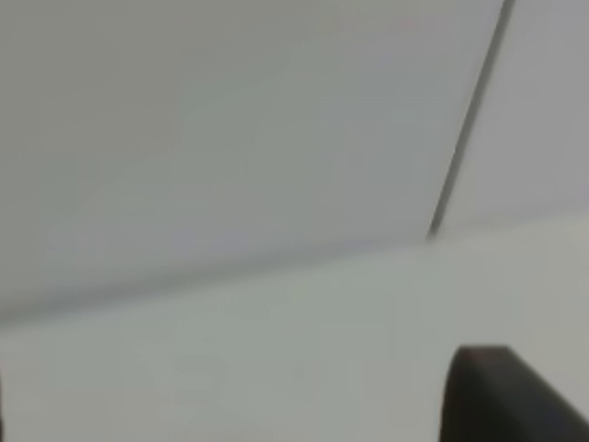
* **foreground pick, pixel (341, 37) vs pixel (352, 216):** pixel (341, 37)
* **more distant: pixel (89, 417) or pixel (495, 318):** pixel (495, 318)
* **camera depth of pixel (445, 76):** 472 millimeters
* **camera range to pixel (395, 352):** 479 millimeters
* **measured depth of pixel (277, 289):** 491 millimeters
